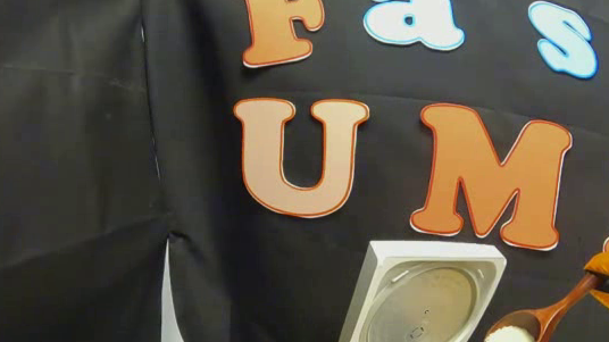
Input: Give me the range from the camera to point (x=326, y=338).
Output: 87 cm
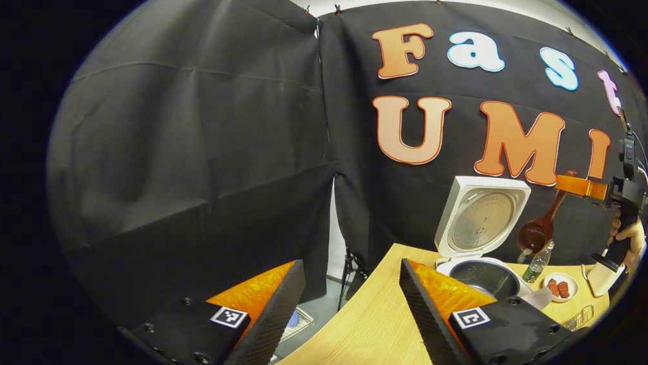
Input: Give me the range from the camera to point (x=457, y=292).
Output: 8 cm
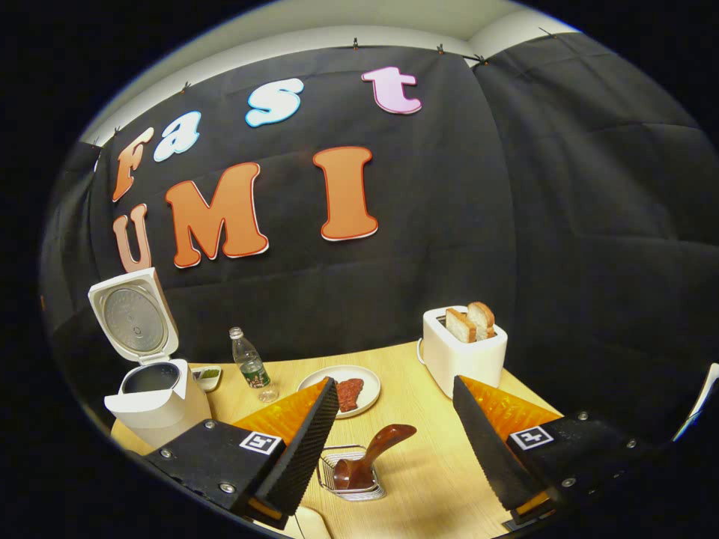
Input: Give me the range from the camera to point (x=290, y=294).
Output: 68 cm
